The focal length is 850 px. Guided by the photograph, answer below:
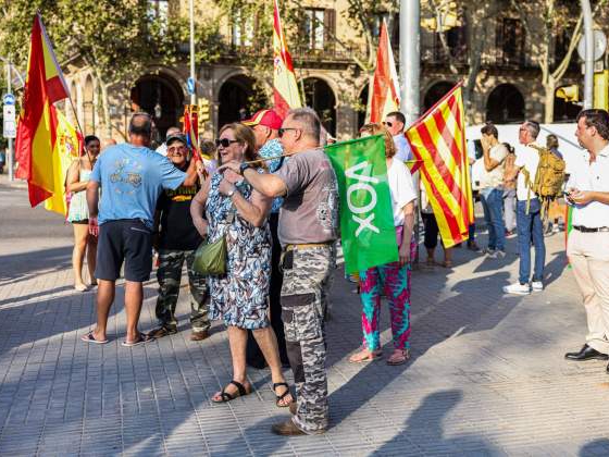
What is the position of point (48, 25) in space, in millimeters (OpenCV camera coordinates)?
(-10547, -8355, 35212)

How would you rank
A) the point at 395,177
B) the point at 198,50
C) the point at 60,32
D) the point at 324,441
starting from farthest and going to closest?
the point at 198,50, the point at 60,32, the point at 395,177, the point at 324,441

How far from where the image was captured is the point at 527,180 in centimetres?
923

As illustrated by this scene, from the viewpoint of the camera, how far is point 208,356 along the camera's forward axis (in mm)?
6627

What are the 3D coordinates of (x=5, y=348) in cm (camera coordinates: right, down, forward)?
(-240, 97, 689)

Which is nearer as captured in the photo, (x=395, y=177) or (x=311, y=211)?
(x=311, y=211)

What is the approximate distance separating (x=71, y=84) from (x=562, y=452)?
149ft

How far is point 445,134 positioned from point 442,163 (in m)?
0.28

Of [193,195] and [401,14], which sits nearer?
[193,195]

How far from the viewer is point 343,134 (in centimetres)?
4407

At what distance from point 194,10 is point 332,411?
124ft

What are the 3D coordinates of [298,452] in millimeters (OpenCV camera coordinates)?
(-32, 1189, 4525)

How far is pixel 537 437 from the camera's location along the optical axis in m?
4.71

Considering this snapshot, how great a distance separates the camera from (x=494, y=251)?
1277 centimetres

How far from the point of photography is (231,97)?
45.5 meters

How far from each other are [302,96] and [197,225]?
27965mm

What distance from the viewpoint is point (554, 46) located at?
47337 millimetres

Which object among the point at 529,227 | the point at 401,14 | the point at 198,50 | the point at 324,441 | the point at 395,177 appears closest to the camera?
the point at 324,441

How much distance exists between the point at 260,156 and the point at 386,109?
15.0 ft

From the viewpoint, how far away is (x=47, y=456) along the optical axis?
4460mm

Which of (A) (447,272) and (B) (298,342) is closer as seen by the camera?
(B) (298,342)

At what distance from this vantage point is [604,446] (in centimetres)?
456

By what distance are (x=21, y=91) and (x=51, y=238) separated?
44.7m
